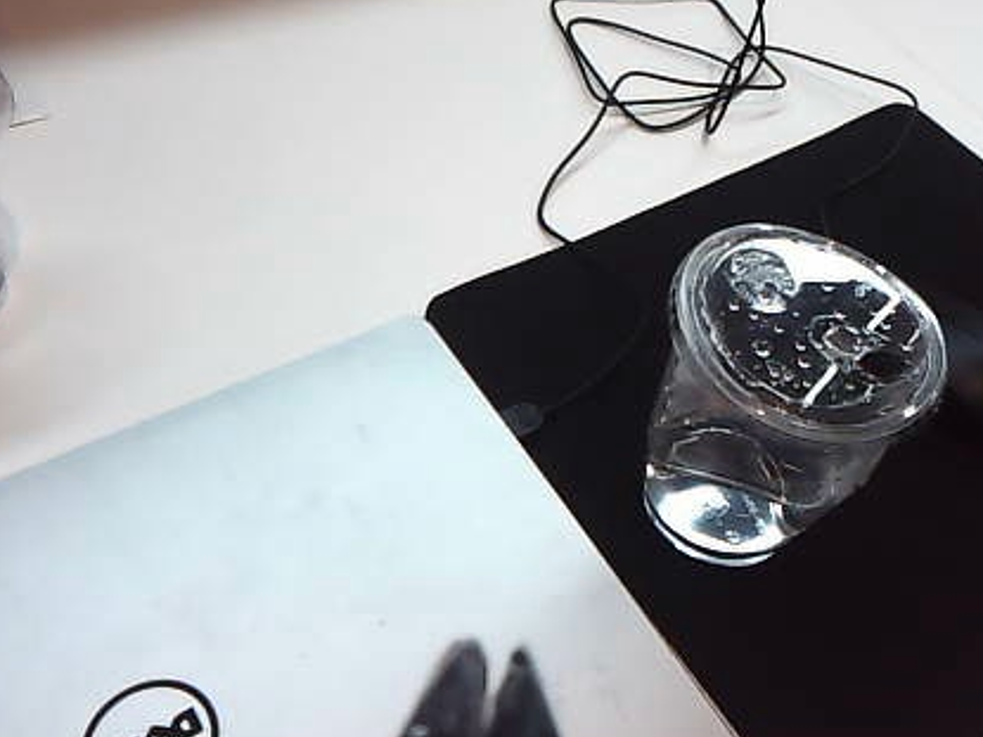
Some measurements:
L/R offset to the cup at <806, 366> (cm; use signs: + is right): +7.6
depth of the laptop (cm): 36.6
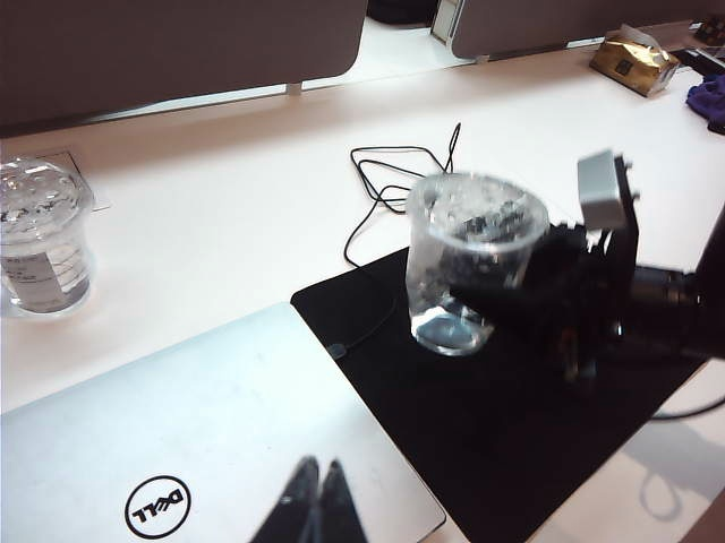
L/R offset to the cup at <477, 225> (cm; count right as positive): +7.5
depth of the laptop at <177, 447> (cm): 36.7
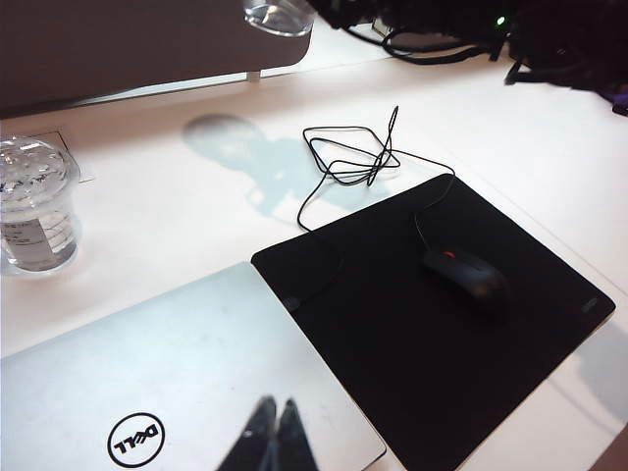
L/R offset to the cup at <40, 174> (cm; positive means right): -23.6
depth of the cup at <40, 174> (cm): 38.5
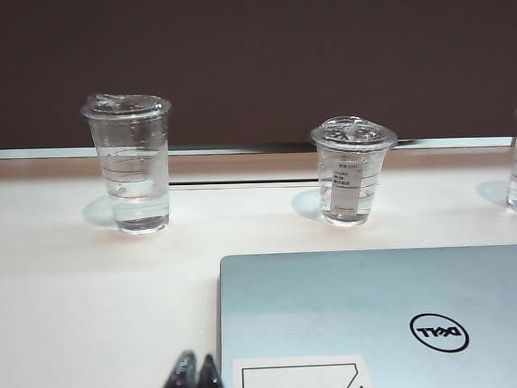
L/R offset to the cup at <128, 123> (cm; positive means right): -10.5
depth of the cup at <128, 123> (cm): 41.1
